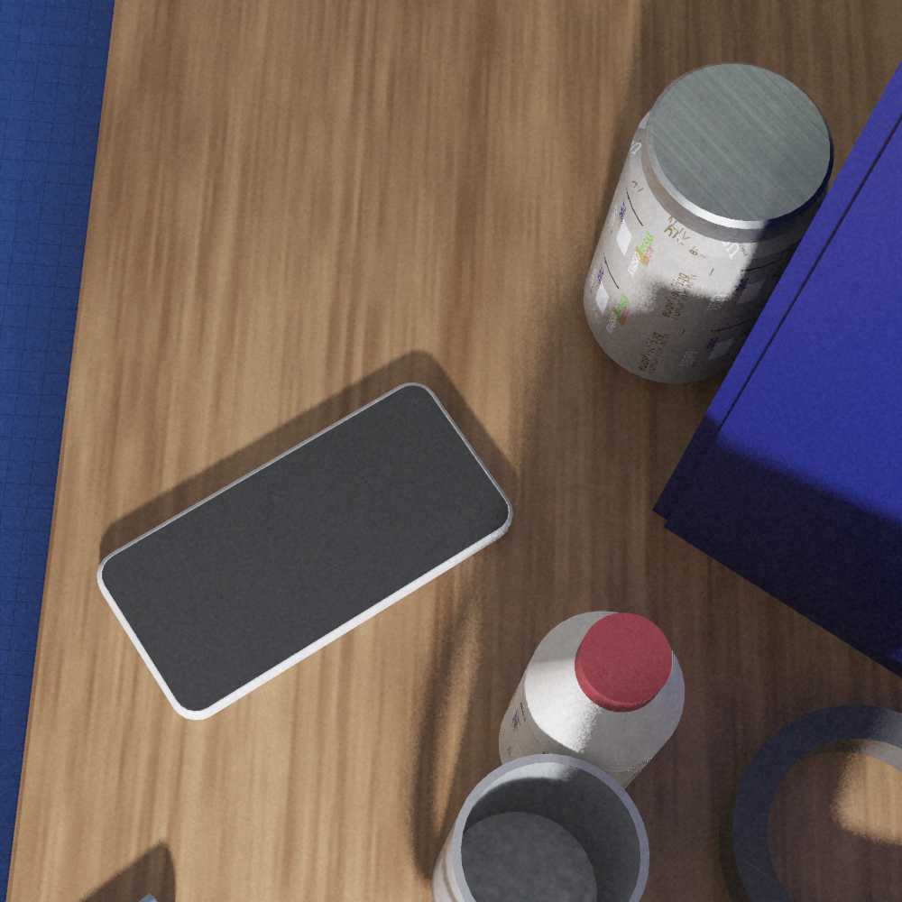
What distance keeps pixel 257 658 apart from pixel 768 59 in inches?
14.21

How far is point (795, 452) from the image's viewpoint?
642 millimetres

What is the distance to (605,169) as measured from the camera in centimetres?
81.9

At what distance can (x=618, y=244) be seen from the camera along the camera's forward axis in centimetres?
71.4

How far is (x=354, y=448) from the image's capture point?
2.473 ft

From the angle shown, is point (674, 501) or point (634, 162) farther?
point (674, 501)

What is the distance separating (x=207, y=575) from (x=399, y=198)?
19.0cm

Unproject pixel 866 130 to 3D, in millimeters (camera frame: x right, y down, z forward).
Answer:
(107, -83, 482)

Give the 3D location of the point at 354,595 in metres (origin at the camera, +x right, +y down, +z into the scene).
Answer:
(-0.038, 0.057, 0.732)

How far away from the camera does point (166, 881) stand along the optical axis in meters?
0.695

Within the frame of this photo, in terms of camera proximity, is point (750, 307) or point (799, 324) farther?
point (750, 307)

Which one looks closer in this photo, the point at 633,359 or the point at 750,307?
the point at 750,307

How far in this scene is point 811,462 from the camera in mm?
641

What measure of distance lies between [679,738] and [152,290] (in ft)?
0.933

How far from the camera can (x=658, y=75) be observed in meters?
0.838

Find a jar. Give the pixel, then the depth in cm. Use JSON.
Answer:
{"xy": [705, 219], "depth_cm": 65.6}

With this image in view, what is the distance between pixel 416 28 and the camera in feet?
2.746

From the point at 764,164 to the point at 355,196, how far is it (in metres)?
0.208
